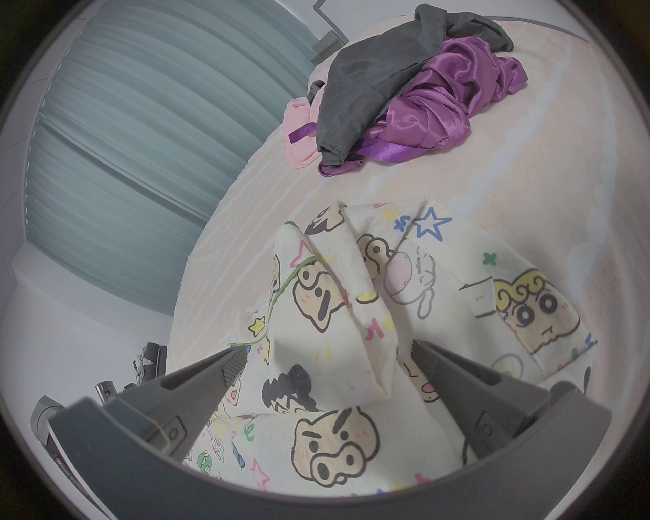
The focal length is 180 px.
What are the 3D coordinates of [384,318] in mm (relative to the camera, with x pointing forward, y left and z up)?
(77, -28, -26)

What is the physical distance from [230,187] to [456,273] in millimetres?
1198

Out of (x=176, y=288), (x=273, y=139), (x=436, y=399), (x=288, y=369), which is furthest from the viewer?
(x=176, y=288)

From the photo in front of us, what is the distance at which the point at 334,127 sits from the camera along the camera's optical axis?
146 mm

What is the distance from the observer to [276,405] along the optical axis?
8.5 cm

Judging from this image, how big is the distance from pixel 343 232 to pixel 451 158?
10.7cm

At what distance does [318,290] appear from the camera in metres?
0.096

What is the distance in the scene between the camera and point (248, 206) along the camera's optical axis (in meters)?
0.418

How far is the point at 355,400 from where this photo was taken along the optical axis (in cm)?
6.5

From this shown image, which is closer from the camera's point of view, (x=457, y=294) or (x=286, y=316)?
(x=457, y=294)

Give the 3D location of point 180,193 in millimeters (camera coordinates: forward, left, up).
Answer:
(1123, 1173, 546)

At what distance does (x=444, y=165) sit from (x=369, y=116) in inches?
3.36

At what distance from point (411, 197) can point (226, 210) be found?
0.746 metres

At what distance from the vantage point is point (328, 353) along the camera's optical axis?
0.263 feet

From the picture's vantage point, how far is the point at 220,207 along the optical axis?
0.870 metres

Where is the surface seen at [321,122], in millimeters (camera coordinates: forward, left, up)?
(175, 4, 164)

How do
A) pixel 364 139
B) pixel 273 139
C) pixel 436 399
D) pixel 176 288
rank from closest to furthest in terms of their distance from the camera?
pixel 436 399 < pixel 364 139 < pixel 273 139 < pixel 176 288

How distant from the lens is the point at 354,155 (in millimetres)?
164

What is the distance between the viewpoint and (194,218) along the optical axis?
1.296m

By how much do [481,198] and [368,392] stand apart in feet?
0.411

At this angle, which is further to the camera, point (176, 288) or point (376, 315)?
point (176, 288)

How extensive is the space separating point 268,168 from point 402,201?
0.472 metres

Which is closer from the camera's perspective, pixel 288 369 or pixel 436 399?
pixel 436 399
